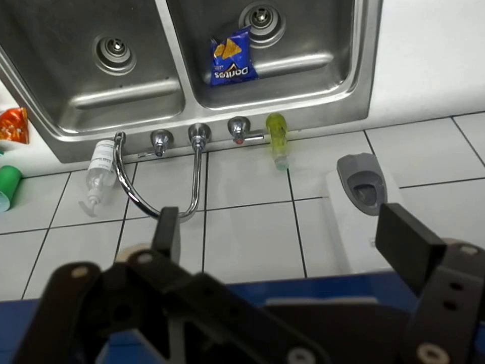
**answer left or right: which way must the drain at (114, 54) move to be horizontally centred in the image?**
Right.

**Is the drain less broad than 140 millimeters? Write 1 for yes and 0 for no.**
1

